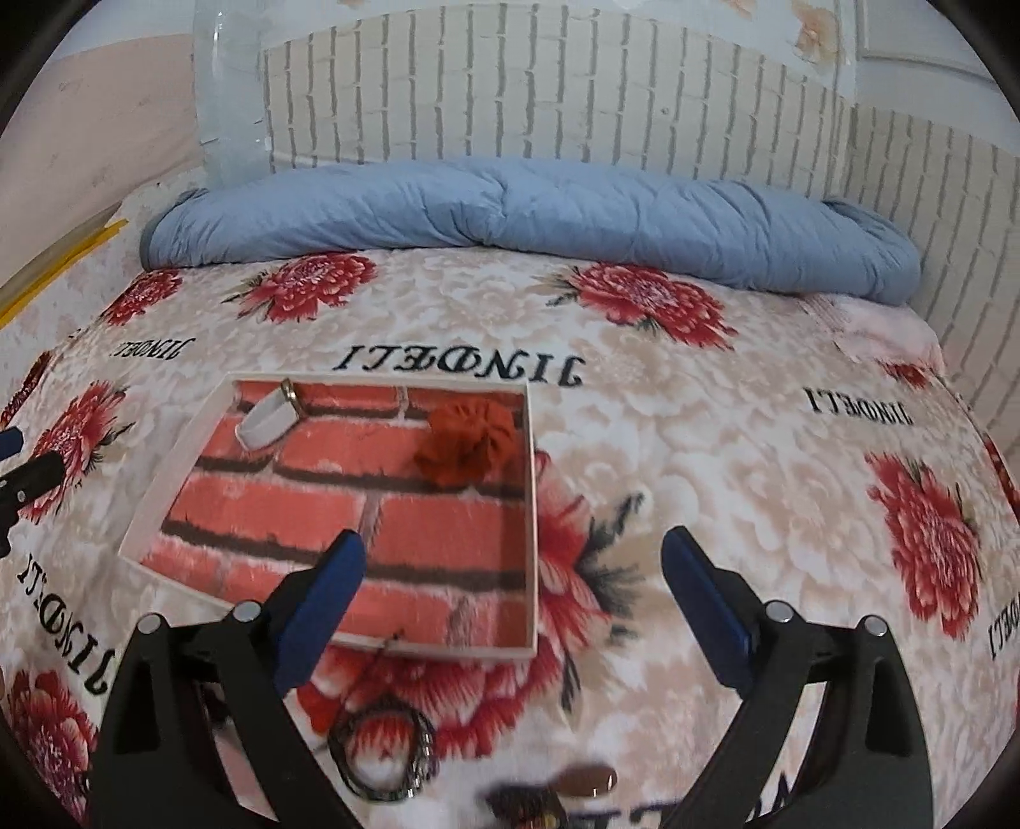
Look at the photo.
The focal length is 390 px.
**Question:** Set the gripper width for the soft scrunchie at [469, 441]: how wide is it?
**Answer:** 8 centimeters

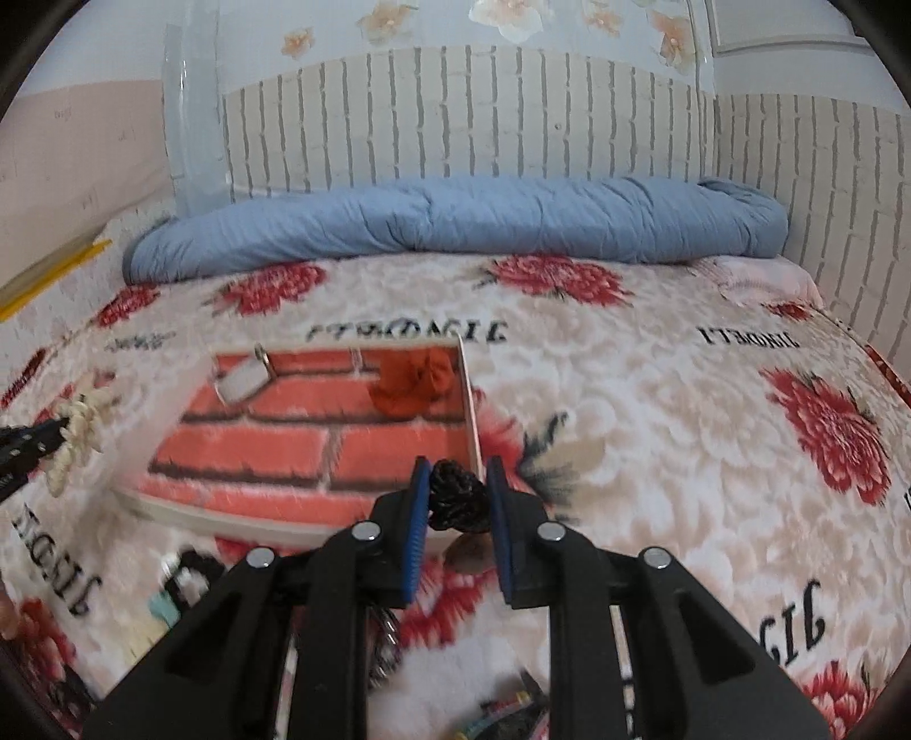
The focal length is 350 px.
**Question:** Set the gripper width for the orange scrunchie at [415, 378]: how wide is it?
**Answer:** 8 centimeters

